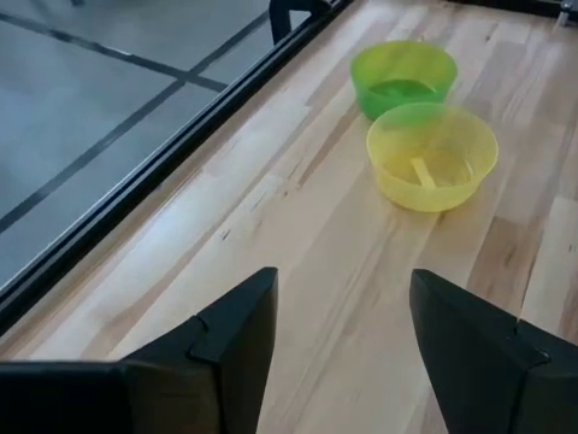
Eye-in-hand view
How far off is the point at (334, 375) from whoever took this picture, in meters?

0.288 m

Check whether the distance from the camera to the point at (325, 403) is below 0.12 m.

nope

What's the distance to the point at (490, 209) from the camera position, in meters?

0.352 m

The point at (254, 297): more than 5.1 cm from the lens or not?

yep

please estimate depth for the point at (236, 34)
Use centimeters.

237.1 cm

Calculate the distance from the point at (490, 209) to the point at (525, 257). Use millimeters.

56 mm

